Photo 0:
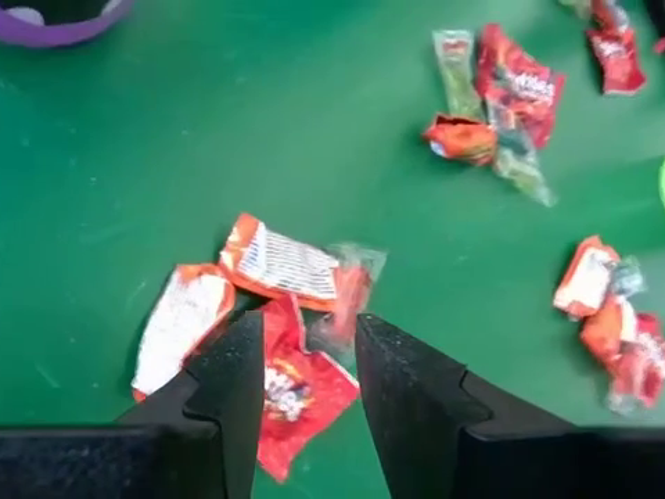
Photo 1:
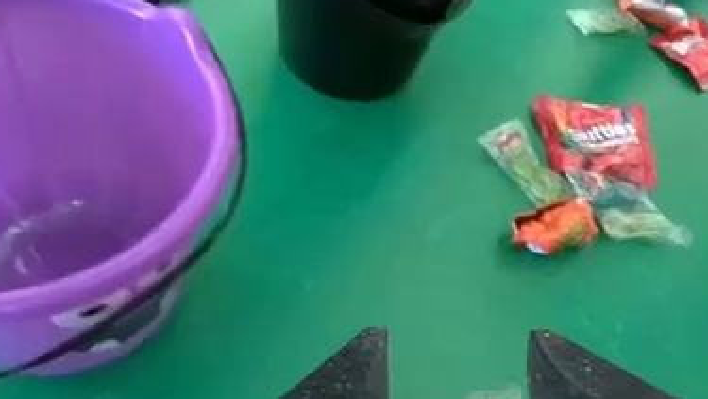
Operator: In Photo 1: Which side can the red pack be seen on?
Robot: right
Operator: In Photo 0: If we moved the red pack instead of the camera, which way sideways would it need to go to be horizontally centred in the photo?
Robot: left
